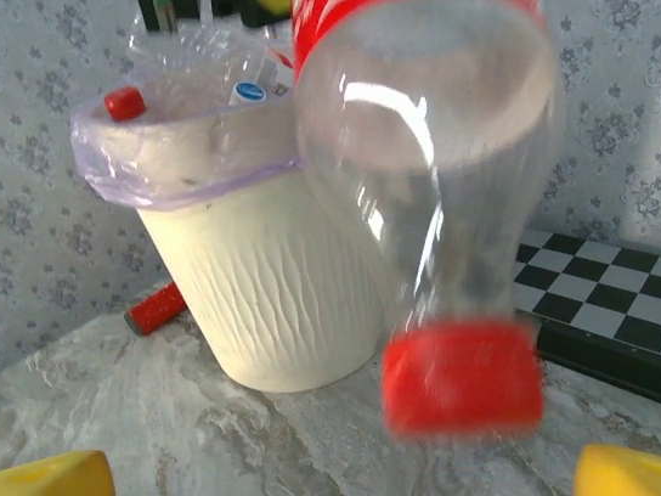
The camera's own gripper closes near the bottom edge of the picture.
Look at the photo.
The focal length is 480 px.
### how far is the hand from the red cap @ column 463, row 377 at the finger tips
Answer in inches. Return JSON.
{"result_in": 1.2}

